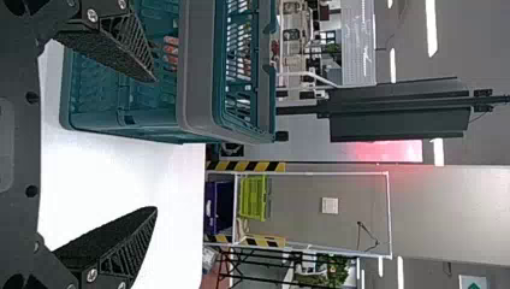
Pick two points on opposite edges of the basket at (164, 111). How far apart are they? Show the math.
Real size ≈ 39.3 cm
Opposite edges: (65, 71), (274, 71)
Size in the image = 274 − 65 = 209 px
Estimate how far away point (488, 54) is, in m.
2.792
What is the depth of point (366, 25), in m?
1.637
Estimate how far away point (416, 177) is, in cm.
199.8
